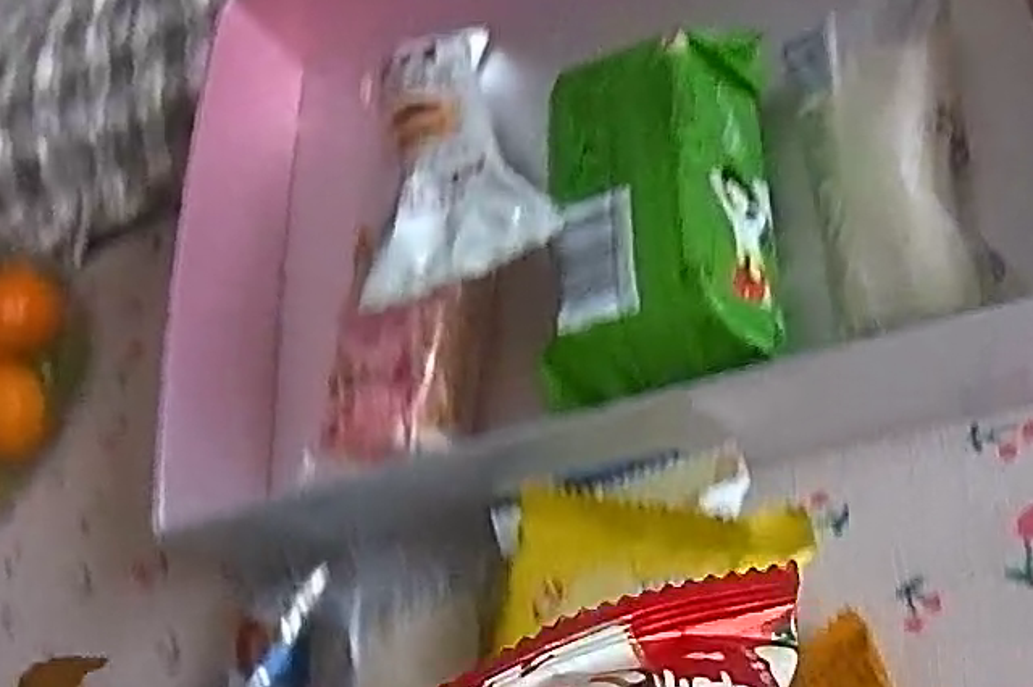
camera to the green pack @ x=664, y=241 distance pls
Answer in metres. 0.261 m
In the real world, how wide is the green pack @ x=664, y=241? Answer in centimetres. 4.9 cm
